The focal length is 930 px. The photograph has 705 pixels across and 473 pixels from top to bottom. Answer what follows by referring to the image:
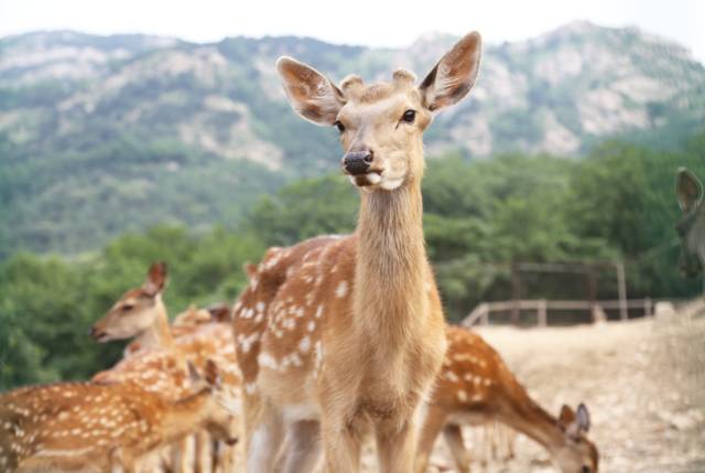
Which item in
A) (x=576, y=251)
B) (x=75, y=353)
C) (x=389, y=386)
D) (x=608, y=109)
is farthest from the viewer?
(x=576, y=251)

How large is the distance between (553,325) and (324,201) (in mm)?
13190

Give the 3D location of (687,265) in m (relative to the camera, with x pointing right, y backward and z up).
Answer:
(1.55, -4.28, -0.13)

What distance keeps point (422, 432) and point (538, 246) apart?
1105 inches

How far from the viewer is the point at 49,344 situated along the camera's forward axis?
74.2 feet

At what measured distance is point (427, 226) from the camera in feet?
75.5

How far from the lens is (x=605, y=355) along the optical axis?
1357 cm

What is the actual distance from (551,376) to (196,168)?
185 feet

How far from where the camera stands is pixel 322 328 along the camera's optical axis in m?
4.34

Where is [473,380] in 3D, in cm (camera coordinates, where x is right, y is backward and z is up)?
(91, -702, -109)

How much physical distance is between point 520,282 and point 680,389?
22.9m

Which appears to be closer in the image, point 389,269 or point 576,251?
point 389,269

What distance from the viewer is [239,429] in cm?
815

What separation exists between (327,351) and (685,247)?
177cm

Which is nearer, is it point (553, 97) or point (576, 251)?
point (576, 251)

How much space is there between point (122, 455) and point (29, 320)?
8.82m

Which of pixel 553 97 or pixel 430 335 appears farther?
pixel 553 97

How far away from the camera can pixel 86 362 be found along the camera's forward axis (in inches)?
853

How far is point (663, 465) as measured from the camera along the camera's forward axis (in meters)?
6.22

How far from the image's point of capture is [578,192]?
3306 centimetres

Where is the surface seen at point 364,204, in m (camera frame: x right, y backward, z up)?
(0.05, -3.96, 0.14)

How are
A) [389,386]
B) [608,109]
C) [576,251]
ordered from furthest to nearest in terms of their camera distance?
[576,251], [608,109], [389,386]

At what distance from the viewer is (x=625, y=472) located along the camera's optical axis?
22.4 ft
